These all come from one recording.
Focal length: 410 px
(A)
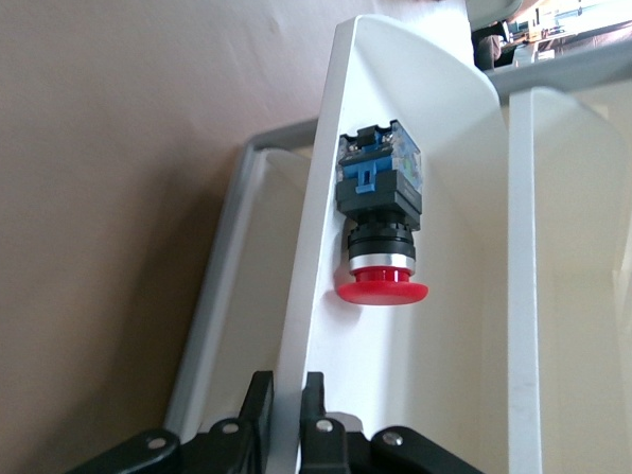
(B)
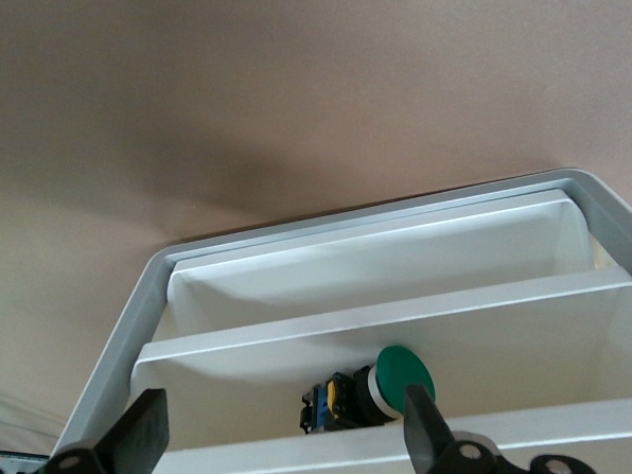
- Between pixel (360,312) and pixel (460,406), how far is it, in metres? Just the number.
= 0.098
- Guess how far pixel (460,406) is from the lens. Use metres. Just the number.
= 0.248
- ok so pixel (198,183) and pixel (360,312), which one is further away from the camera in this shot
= pixel (198,183)
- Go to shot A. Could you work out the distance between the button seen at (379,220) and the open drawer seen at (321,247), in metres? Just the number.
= 0.032
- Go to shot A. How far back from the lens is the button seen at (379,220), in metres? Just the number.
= 0.178
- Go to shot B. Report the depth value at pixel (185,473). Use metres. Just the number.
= 0.167
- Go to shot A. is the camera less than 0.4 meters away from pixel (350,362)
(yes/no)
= yes
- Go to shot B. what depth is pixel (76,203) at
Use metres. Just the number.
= 0.272
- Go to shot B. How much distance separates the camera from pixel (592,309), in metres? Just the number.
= 0.192
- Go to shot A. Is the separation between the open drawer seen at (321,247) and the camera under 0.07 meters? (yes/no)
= no
